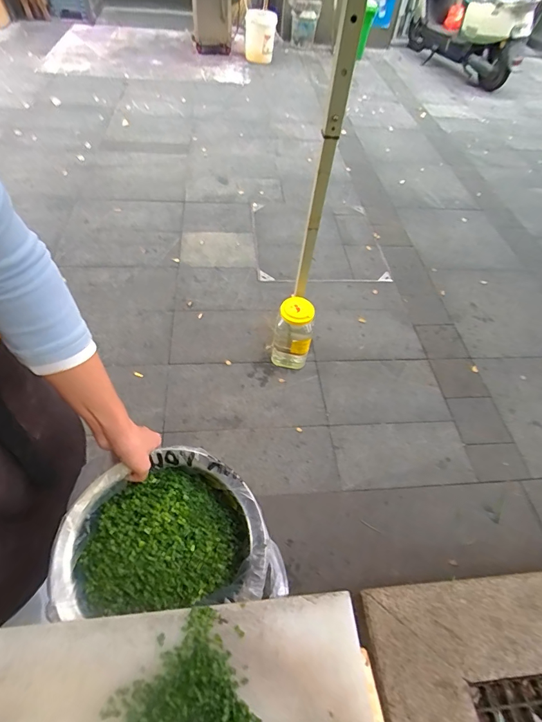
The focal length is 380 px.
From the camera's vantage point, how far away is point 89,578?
47.9 cm

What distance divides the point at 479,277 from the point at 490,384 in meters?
0.607

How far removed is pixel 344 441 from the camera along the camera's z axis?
51.95 inches

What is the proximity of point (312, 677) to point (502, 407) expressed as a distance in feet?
4.368

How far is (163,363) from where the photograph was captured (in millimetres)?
1469

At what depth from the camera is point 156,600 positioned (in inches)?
19.18

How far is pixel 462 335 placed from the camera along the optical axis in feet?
5.296

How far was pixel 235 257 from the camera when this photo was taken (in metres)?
1.881

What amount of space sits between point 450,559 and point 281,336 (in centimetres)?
86.4

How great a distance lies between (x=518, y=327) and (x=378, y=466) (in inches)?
36.88

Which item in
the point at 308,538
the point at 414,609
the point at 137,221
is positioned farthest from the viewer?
the point at 137,221

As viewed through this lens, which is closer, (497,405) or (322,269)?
(497,405)

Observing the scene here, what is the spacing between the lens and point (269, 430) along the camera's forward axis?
52.32 inches

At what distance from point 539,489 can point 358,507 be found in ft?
2.033

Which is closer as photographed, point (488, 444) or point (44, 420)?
point (44, 420)

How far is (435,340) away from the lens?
1.605m

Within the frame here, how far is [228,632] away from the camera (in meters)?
0.424

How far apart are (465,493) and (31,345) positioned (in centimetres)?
130.4

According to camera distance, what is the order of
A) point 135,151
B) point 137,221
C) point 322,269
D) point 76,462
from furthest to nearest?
point 135,151, point 137,221, point 322,269, point 76,462

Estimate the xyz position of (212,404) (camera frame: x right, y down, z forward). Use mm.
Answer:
(-211, 157, 1373)

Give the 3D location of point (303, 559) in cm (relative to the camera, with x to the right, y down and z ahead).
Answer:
(9.4, 57.2, 109.2)

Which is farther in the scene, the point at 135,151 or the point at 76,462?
the point at 135,151

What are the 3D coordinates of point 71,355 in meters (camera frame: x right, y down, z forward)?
(-0.208, -0.006, 0.394)
